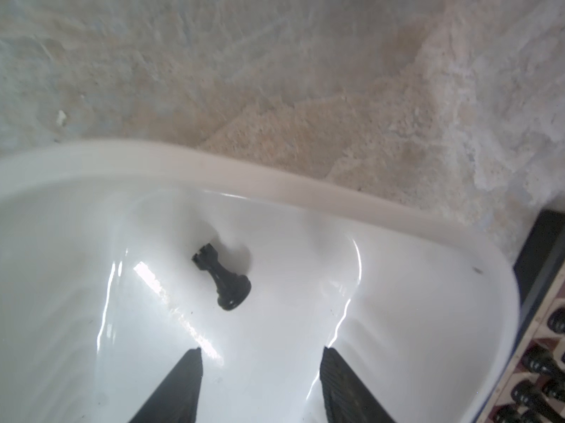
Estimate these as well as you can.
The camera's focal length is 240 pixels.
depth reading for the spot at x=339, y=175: 123mm
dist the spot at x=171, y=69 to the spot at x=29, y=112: 54mm
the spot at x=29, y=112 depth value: 81mm
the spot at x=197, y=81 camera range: 95mm
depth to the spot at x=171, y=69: 91mm
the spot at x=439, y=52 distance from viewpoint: 121mm
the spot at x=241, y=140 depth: 105mm
